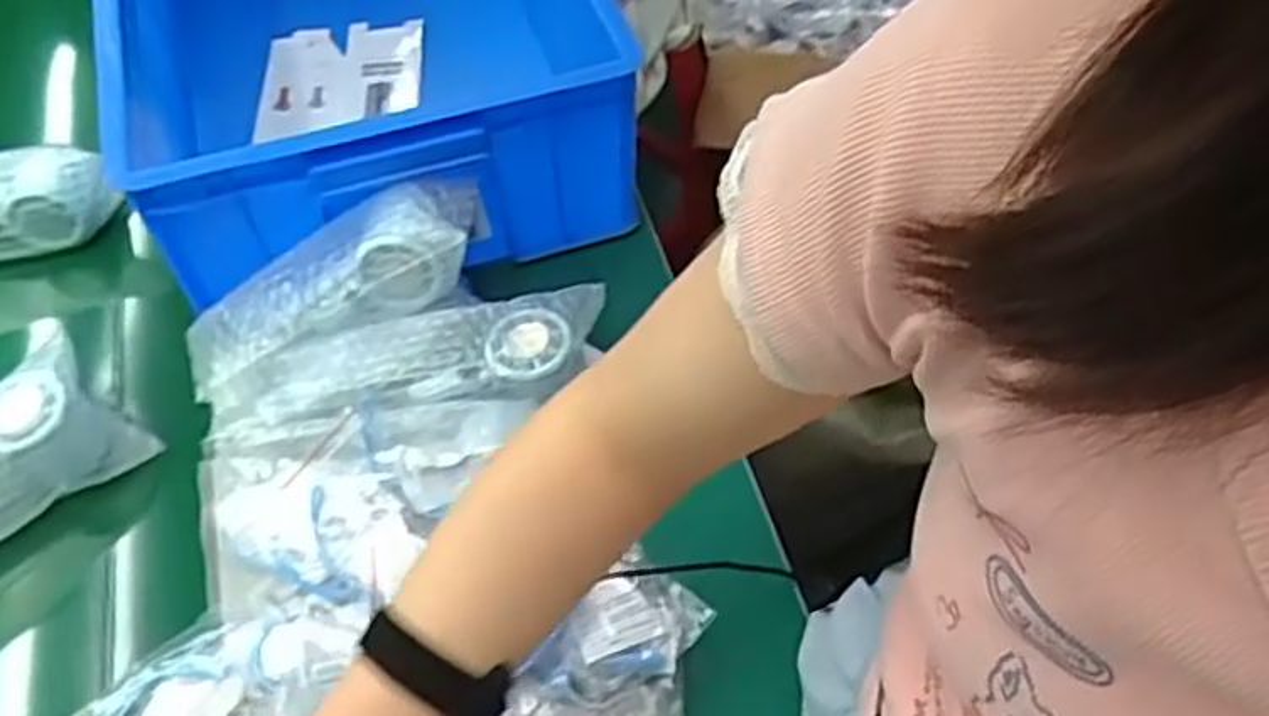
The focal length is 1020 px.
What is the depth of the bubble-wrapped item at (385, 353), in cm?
66.8
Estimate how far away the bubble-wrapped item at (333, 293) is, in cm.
67.5
